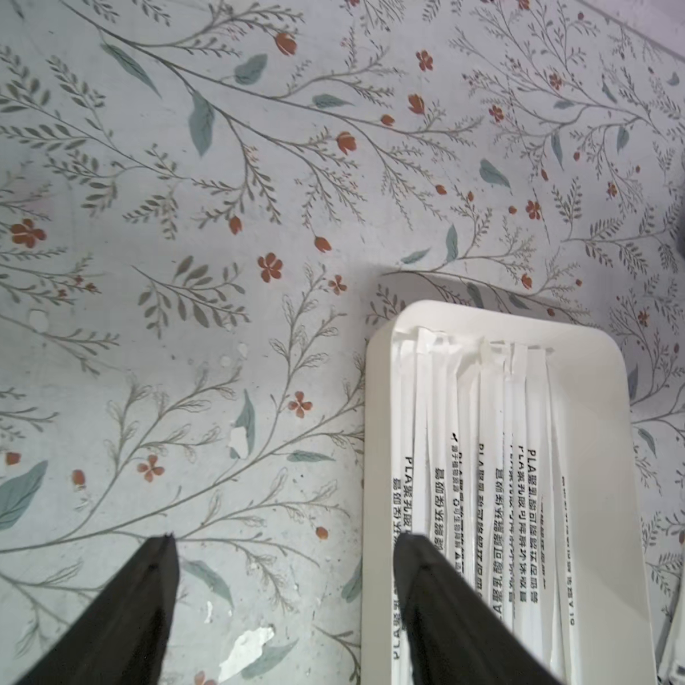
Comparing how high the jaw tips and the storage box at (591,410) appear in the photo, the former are lower.
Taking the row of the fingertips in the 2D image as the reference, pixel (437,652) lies below it.
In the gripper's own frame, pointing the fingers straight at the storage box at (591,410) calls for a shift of 20.4 centimeters to the right and 7.5 centimeters down.
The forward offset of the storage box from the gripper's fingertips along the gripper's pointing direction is 15.6 centimeters.
